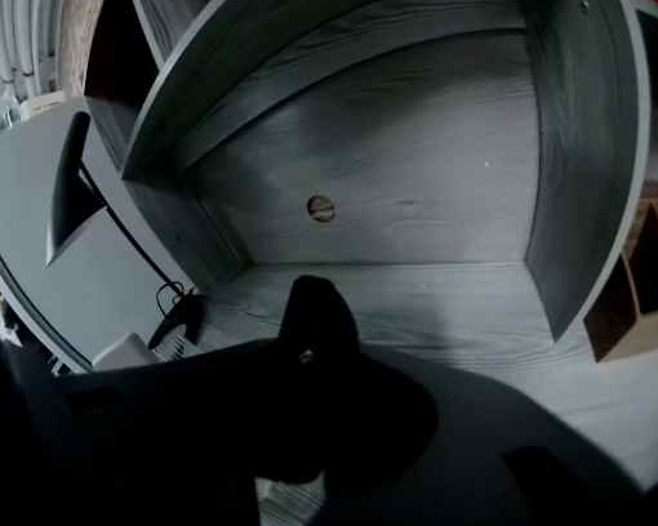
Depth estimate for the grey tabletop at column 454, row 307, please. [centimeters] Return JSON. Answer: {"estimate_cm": 21.9}
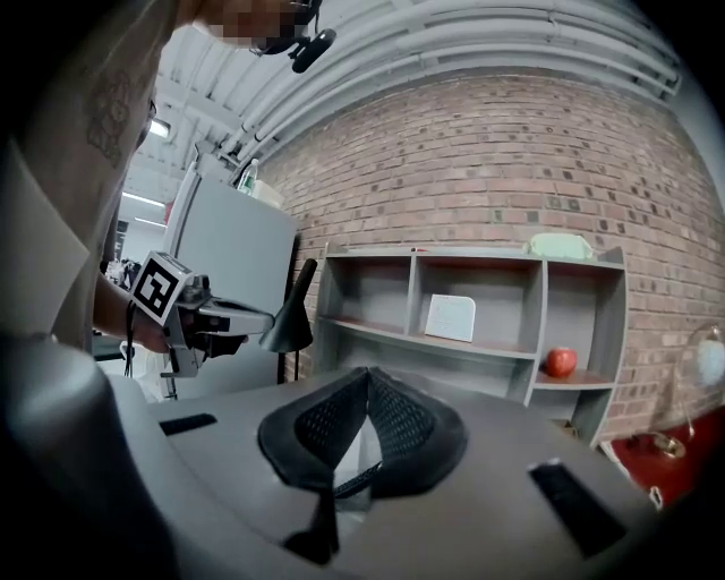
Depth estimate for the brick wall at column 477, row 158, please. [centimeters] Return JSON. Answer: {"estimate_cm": 48.2}
